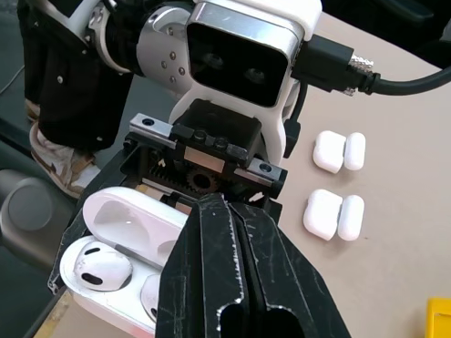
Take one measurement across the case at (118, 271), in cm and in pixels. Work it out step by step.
Physical size ≈ 4.0 cm
Opposite edges: (100, 317), (149, 197)
Apparent size = √((149 − 100)² + (317 − 197)²) = 130 px
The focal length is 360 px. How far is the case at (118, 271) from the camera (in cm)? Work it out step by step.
Distance = focal length × physical size / apparent size = 360 × 4.0 / 130 = 11.1 cm
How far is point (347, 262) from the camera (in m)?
0.349
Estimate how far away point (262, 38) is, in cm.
11.9
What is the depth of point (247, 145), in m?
0.152
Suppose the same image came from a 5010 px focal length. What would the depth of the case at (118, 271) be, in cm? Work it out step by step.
Distance = focal length × physical size / apparent size = 5010 × 4.0 / 130 = 154.2 cm
